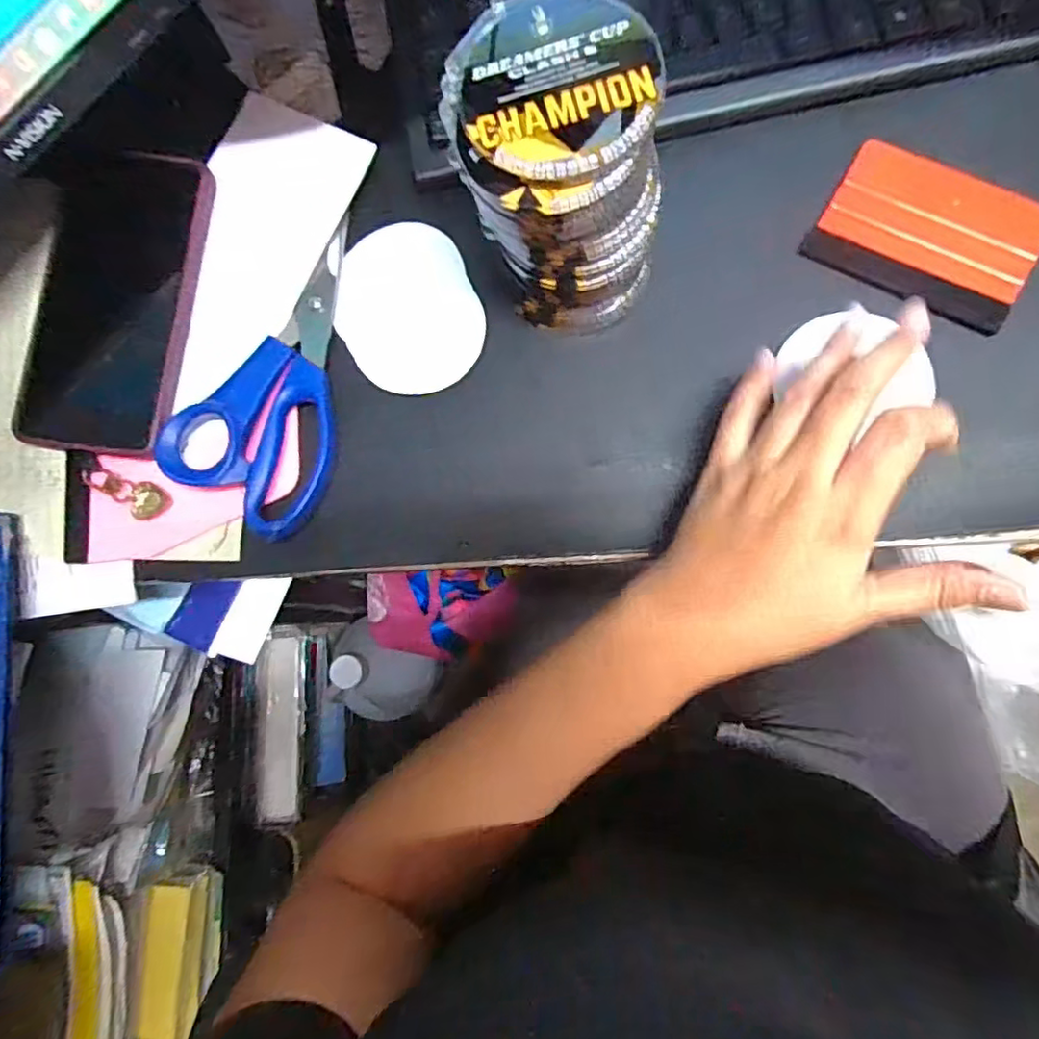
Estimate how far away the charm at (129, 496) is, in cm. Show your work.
Edge pixels: (97, 467), (163, 514)
Actual span across the line of sight ≈ 4.4 cm
Span in pixels = sqrt((163 - 97)^2 + (514 - 467)^2) = 81 px
Focal length ≈ 630 px
Distance = focal length * actual span / span in pixels = 630 * 4.4 / 81 = 34.2 cm
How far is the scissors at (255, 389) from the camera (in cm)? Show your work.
Edge pixels: (335, 275), (156, 463)
Actual span across the line of sight ≈ 14.0 cm
Span in pixels = sqrt((335 - 156)^2 + (463 - 275)^2) = 260 px
Distance = focal length * actual span / span in pixels = 630 * 14.0 / 260 = 33.9 cm
